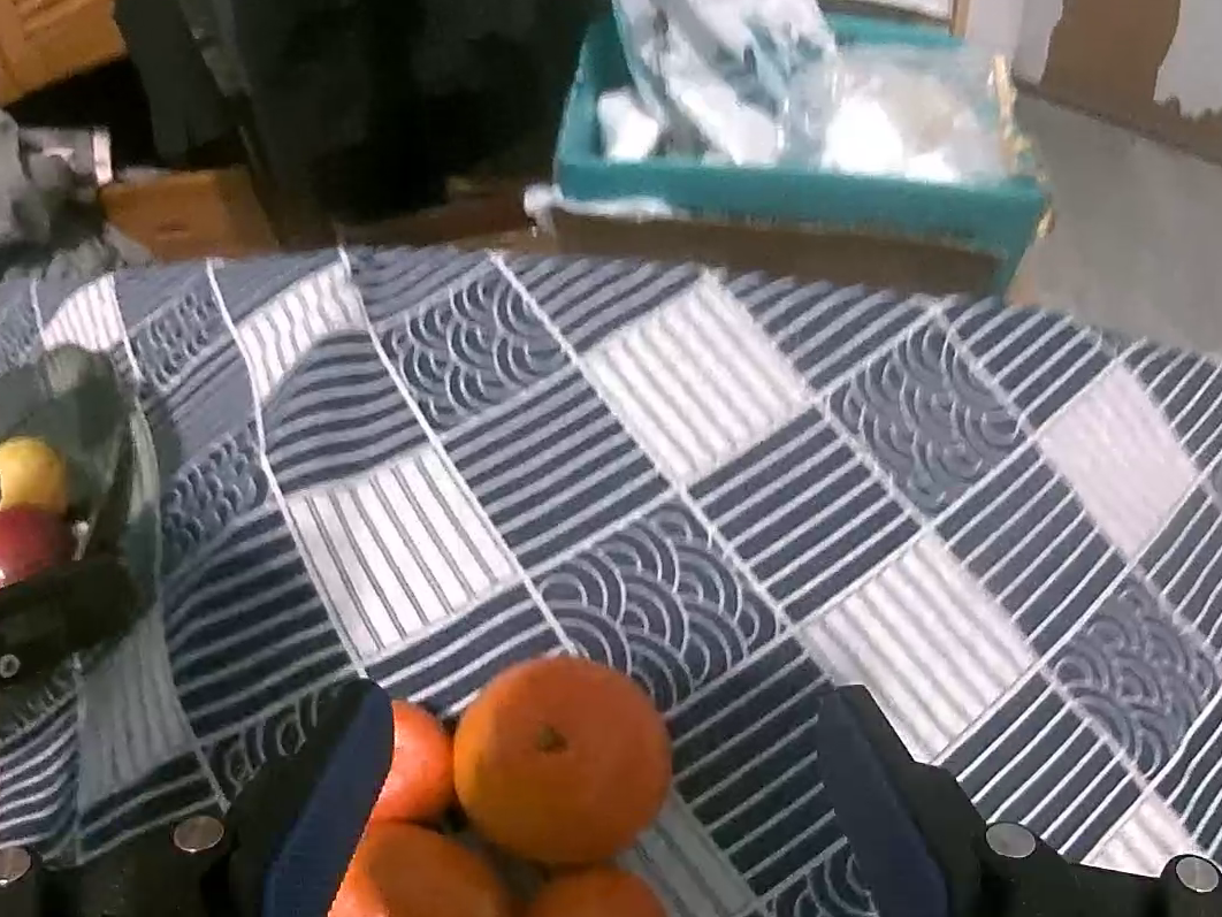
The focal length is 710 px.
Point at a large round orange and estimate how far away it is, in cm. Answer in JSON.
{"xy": [564, 747], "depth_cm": 19.0}
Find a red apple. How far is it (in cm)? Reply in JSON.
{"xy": [14, 544], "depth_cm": 23.3}
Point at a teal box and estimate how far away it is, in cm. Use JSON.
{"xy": [986, 218], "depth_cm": 41.1}
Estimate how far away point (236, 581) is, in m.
0.25
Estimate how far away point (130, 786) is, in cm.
21.2
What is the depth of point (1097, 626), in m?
0.24
